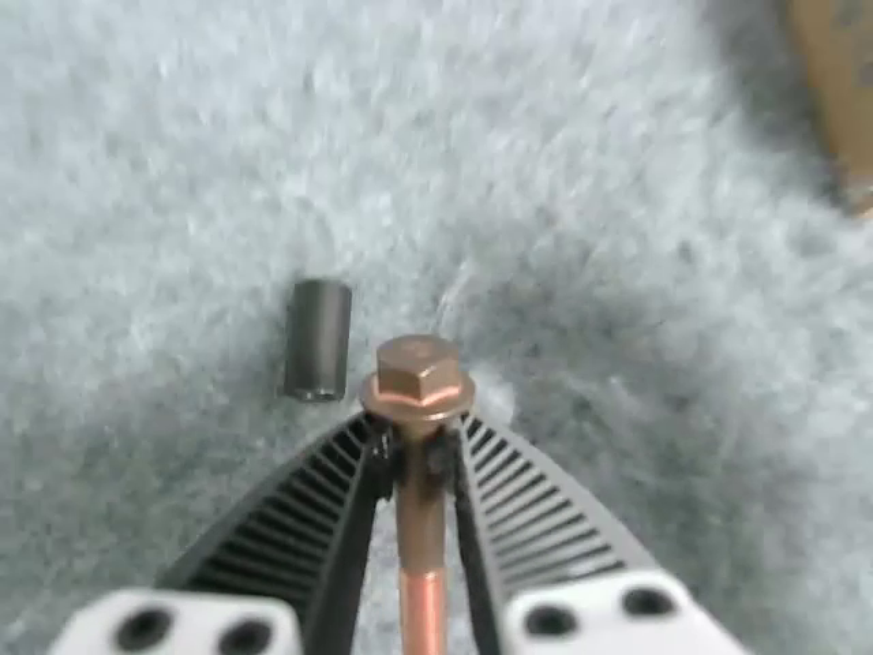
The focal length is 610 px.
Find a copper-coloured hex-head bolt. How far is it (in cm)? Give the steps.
Location: (419, 385)
Edge pixels: (373, 375), (473, 386)
Size in the image = √((473 − 373)² + (386 − 375)²) = 101 px
Physical size ≈ 1.9 cm
Depth = focal length × physical size ÷ size in the image = 610 × 1.9 ÷ 101 = 11.5 cm
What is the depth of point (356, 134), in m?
0.231
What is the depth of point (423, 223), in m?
0.220
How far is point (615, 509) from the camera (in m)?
0.188
